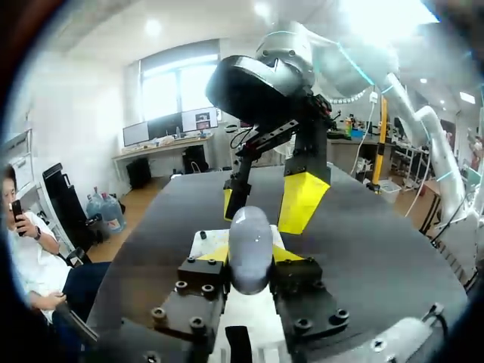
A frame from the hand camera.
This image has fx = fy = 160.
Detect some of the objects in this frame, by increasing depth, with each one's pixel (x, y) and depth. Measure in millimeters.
- white desk: [119, 160], 2030 mm
- computer monitor: [138, 133], 2082 mm
- computer monitor: [161, 127], 2125 mm
- black computer tower: [193, 157], 2160 mm
- computer monitor: [197, 119], 2173 mm
- black computer tower: [138, 171], 2379 mm

